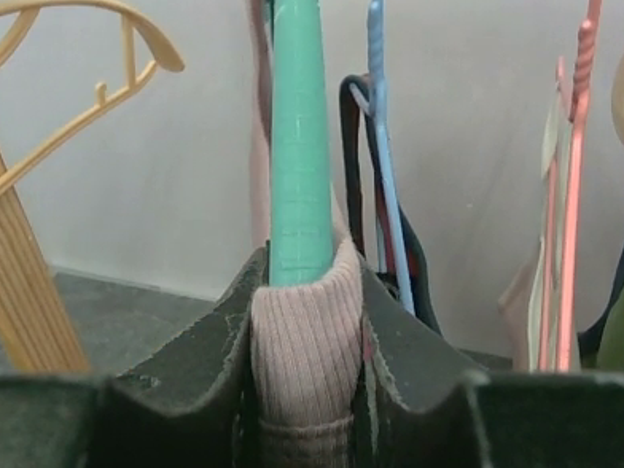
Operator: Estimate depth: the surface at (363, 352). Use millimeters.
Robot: ~94 millimeters
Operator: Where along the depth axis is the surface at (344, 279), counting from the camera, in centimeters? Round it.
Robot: ~10 centimeters
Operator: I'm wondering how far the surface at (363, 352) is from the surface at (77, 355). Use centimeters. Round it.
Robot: ~43 centimeters
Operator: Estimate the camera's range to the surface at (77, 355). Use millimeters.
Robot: ~472 millimeters
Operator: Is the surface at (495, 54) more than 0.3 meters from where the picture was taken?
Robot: yes
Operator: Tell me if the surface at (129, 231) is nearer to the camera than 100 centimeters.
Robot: yes
